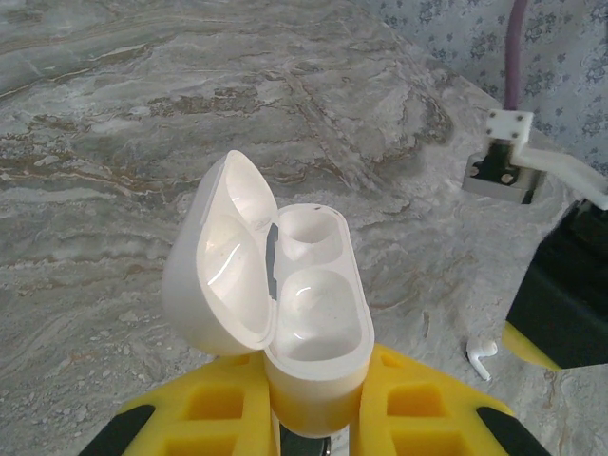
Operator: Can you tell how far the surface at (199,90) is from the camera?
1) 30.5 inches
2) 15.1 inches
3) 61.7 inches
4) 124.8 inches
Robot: 2)
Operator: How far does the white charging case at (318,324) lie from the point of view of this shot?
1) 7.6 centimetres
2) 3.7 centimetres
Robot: 1)
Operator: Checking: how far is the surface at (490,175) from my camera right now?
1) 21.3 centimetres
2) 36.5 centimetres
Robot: 1)
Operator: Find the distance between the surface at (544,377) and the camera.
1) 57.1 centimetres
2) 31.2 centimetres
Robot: 2)
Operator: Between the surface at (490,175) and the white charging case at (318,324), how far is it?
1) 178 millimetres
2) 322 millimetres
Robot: 1)
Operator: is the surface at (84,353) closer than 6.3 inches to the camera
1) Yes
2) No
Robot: 2)
